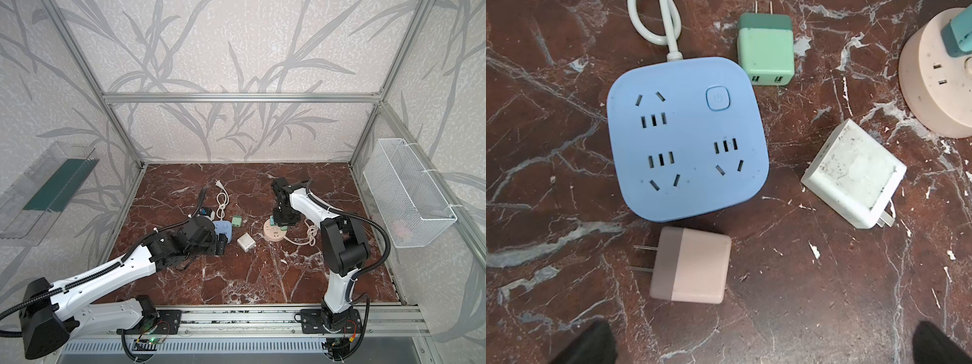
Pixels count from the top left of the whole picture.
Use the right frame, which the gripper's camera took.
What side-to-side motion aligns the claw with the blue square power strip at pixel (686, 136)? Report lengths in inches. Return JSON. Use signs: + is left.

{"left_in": 2.0}

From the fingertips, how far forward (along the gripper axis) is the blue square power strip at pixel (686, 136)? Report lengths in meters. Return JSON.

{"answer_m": 0.136}

